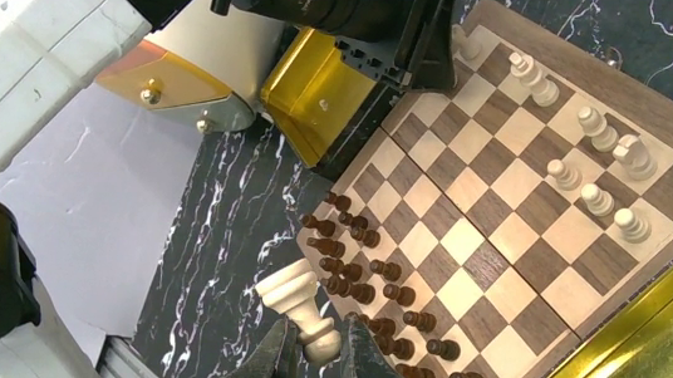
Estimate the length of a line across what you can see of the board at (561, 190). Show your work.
Physical size ≈ 24.5 cm
Edge pixels: (423, 365), (644, 87)
Size in the image = sqrt((644 - 423)^2 + (365 - 87)^2) = 355 px
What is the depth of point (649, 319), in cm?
31.6
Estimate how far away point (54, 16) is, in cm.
26.9
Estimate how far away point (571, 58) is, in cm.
39.6
